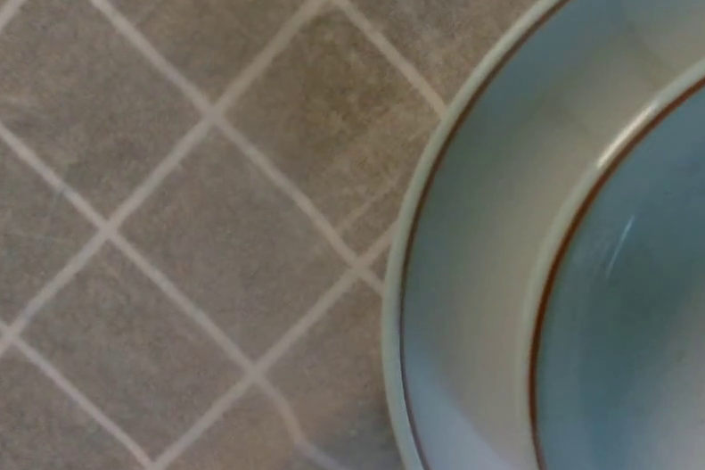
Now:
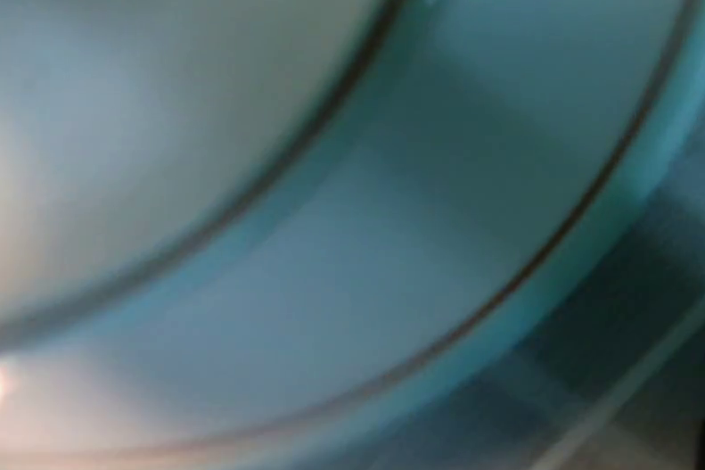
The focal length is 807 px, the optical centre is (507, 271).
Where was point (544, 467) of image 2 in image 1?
out of view
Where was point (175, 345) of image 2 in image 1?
out of view
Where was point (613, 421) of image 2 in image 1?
out of view
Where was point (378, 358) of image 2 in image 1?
out of view
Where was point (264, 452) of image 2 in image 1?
out of view
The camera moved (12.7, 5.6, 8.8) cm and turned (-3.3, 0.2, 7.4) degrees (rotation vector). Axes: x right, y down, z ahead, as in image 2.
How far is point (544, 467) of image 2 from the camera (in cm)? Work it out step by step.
Same point in image 1: out of view, so can't triangulate
Depth: about 12.5 cm
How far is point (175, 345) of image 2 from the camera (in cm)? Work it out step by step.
Same point in image 1: out of view, so can't triangulate
Depth: about 10.7 cm
